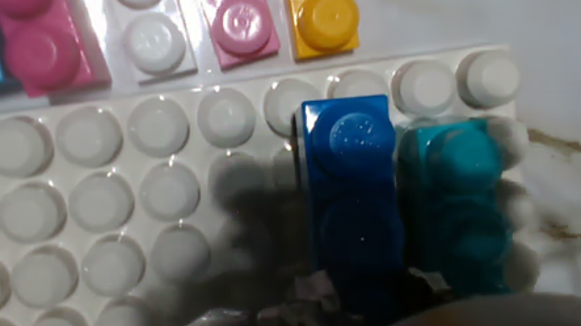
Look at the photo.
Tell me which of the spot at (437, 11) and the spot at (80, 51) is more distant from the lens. The spot at (437, 11)
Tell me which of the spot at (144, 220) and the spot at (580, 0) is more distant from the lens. The spot at (580, 0)
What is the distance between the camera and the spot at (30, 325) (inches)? 10.9 inches
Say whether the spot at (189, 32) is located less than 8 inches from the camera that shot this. No
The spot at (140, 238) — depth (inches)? 11.1 inches
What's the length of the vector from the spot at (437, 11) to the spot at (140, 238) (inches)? 7.5 inches
